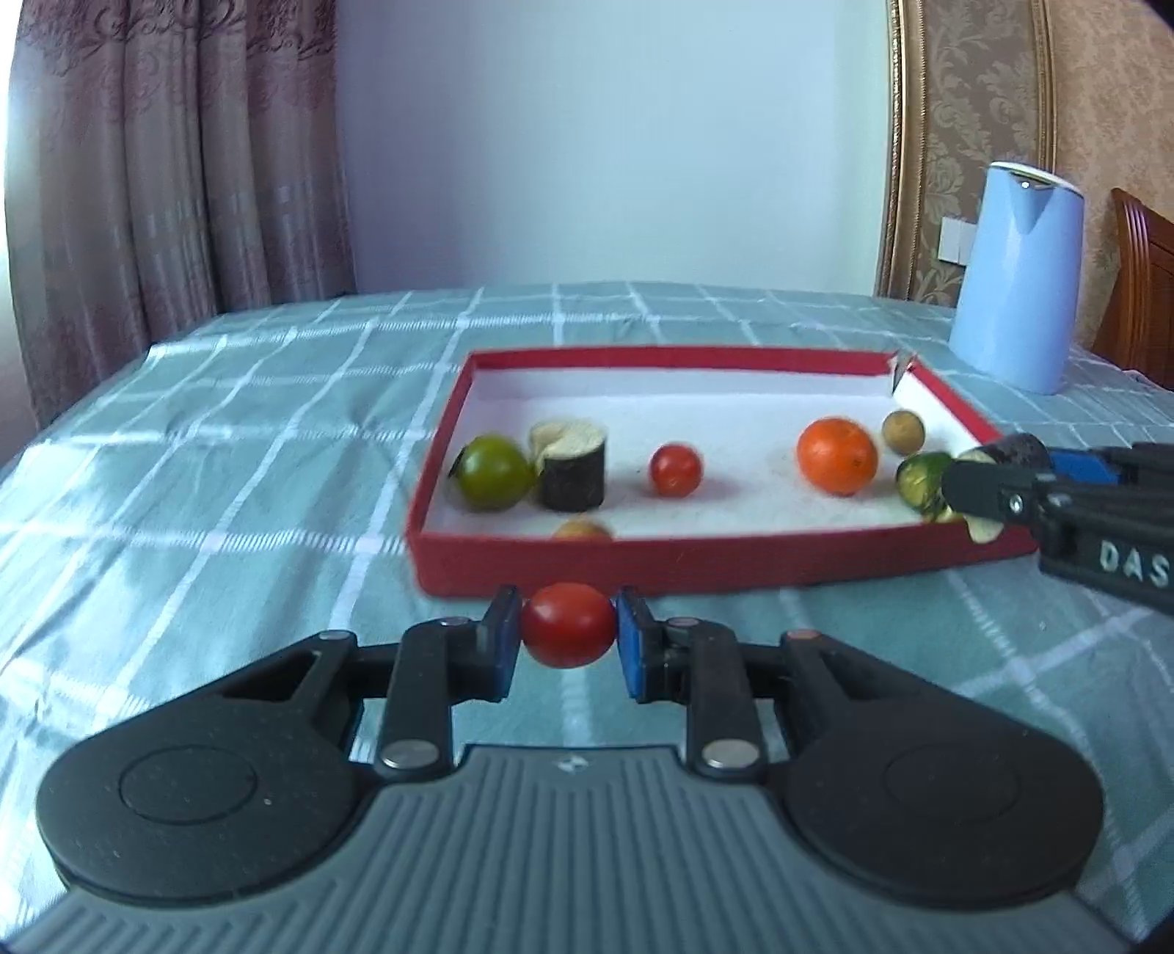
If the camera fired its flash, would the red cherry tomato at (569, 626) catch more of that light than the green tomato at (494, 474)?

Yes

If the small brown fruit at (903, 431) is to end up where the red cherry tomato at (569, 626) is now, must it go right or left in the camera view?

Left

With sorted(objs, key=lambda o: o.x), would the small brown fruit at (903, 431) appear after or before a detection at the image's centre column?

After

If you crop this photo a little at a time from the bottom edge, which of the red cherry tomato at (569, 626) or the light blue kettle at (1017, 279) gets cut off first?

The red cherry tomato

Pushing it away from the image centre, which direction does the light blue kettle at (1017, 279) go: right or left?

Right

